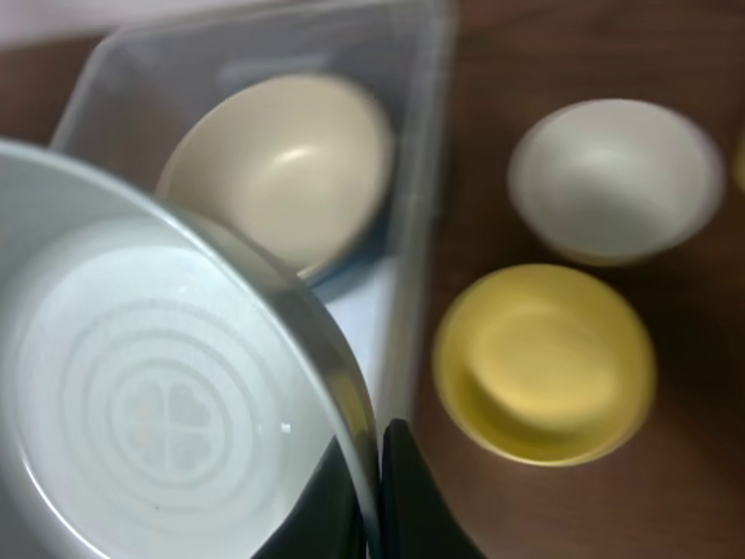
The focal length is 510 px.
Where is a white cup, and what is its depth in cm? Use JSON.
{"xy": [616, 165], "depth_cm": 37.1}
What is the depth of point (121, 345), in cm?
12.8
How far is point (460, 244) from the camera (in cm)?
38.5
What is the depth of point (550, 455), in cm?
30.2
